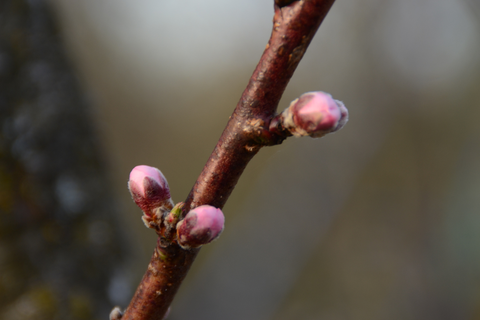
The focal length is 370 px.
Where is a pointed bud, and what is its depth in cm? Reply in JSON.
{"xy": [315, 115], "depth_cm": 5.3}
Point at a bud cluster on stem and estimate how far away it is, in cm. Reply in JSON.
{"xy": [170, 214], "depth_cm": 6.5}
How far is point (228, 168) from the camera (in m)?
0.062
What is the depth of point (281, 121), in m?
0.057
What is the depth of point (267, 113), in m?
0.060
